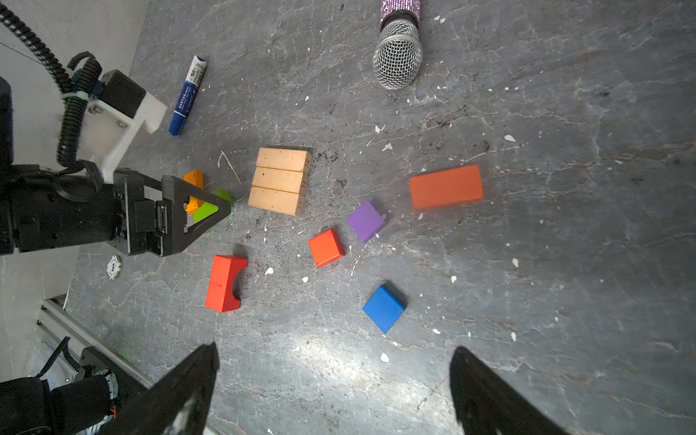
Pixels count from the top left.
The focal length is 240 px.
If the image is revealed gradually from the bottom up, which of the purple cube located at <365, 221> or the microphone appears last?
the microphone
A scan reads the image's pixels row by row starting from the top. Which does it reach first, the microphone or the purple cube located at <365, 221>?
the microphone
